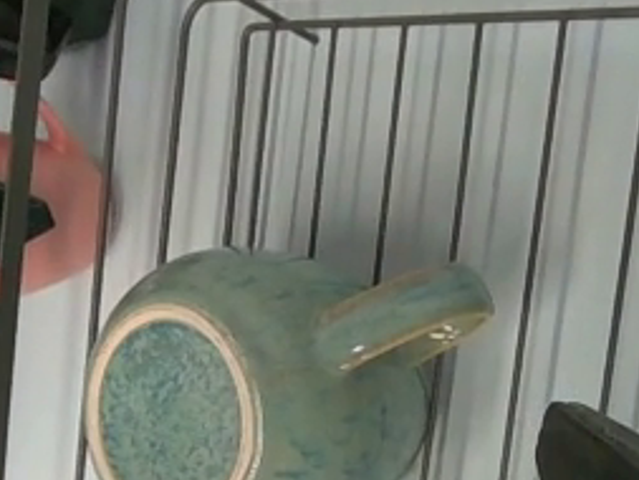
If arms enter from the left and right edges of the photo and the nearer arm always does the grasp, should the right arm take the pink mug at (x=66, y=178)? no
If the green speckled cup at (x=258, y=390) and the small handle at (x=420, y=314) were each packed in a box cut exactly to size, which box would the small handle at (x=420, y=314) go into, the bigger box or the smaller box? the smaller box
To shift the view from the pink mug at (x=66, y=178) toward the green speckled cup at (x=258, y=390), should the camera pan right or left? right
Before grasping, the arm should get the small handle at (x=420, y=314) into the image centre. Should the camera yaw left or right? right
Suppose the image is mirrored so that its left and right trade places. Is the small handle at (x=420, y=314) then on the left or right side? left
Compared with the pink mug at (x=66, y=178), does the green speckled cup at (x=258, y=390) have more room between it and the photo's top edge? yes
